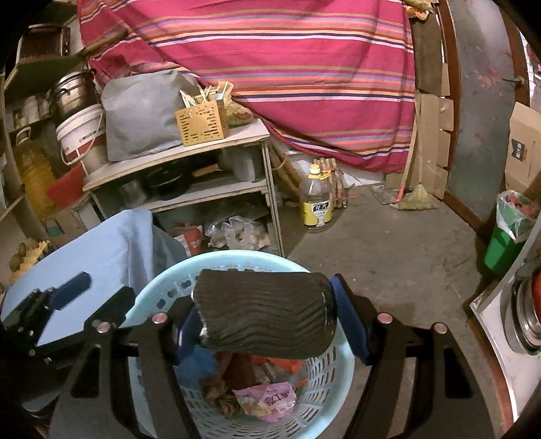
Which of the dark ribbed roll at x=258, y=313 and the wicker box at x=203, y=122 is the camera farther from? the wicker box
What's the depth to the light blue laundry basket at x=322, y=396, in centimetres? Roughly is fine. 14 cm
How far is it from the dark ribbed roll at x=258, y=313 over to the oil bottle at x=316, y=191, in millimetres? 902 mm
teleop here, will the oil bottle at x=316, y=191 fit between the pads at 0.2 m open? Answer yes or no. yes
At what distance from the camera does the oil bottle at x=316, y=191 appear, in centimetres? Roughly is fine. 95 cm
